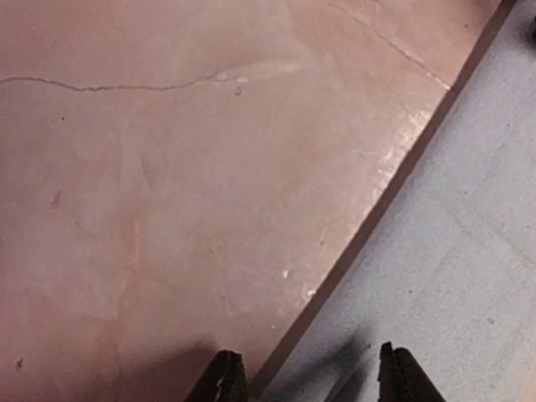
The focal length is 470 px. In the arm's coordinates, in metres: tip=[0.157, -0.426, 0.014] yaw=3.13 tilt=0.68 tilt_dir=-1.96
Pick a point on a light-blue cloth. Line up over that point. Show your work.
Light-blue cloth: pixel (470, 268)
Spot straight below the gripper: (303, 360)
Error right in the picture ≈ 0.046 m
Error up in the picture ≈ 0.019 m
Picture right, in the arm's axes = (cos(yaw), sin(yaw)) = (cos(3.13), sin(3.13)) = (-1.000, 0.012)
Picture up, in the arm's axes = (-sin(yaw), cos(yaw)) = (-0.012, -1.000)
Move = error right × picture right + error up × picture up = 0.046 × (-1.000, 0.012) + 0.019 × (-0.012, -1.000) = (-0.046, -0.018) m
Target = tip + move = (0.157, -0.426) + (-0.046, -0.018) = (0.111, -0.444) m
Distance to move = √((-0.046)² + (-0.018)²) = 0.049 m
Lined up before moving (within 0.02 m)? 0.049 ≥ 0.02, so no
